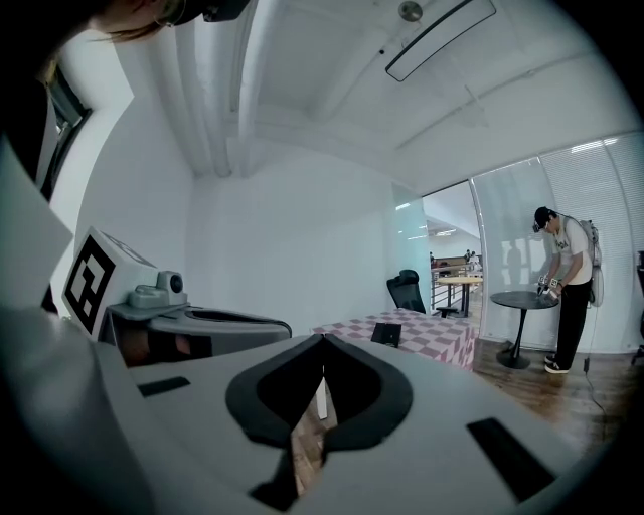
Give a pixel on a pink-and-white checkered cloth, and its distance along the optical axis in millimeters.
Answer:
(432, 327), 727 millimeters

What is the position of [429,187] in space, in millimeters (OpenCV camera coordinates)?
(1829, -1208, 2202)

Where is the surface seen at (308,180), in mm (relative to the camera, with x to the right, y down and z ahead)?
(-167, -821, 1526)

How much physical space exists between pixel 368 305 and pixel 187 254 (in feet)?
6.368

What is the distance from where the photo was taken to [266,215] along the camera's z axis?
132.6 cm

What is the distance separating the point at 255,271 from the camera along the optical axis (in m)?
1.261

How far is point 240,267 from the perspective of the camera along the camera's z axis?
3.976 ft

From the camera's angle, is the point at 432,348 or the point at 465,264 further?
the point at 465,264

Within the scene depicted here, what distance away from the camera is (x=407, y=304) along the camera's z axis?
1.494 m

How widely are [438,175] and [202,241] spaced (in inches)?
130.42

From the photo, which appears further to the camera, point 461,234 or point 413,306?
point 461,234

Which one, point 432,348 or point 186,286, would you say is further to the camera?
point 186,286

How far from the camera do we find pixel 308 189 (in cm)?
152.0

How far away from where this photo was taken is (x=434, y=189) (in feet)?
6.999

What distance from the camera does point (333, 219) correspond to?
1.628 m

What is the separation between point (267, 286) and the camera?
1298 mm

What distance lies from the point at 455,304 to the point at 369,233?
3.077 meters

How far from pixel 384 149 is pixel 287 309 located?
10.263ft
